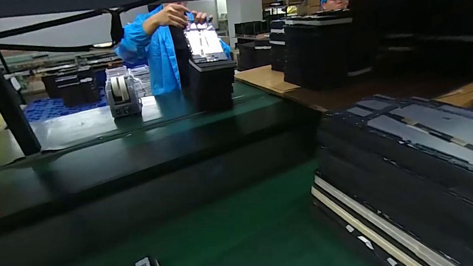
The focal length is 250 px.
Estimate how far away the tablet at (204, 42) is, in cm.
108.2
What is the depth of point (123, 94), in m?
0.995
